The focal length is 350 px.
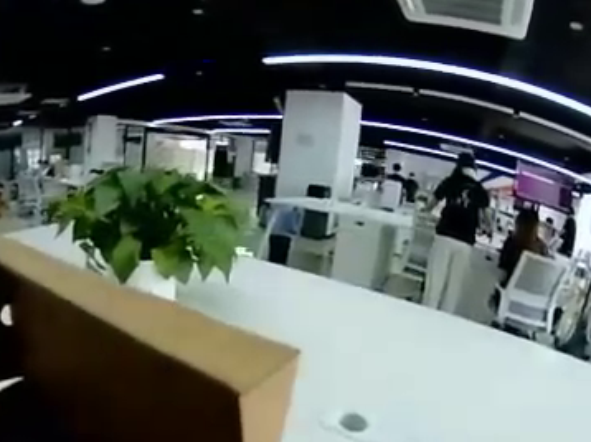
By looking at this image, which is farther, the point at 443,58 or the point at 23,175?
the point at 23,175

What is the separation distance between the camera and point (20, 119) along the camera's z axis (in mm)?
4672

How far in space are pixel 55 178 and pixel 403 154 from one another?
6196mm

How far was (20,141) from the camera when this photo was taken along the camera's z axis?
4716mm

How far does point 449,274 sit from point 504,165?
4.374m

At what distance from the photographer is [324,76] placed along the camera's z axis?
516.5 cm

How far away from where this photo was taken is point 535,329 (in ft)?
6.701

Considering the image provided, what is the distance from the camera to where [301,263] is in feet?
13.464

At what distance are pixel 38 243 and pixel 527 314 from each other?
9.731ft

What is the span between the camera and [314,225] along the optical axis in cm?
451.9

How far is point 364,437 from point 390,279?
9.455 feet

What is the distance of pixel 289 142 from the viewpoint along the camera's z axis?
555.0 centimetres

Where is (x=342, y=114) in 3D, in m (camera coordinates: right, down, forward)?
(0.757, -1.685, 5.245)

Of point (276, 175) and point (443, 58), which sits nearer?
point (443, 58)

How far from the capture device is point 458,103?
4.925m

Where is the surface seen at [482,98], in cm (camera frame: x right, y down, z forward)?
(281.8, -198.9, 447.5)
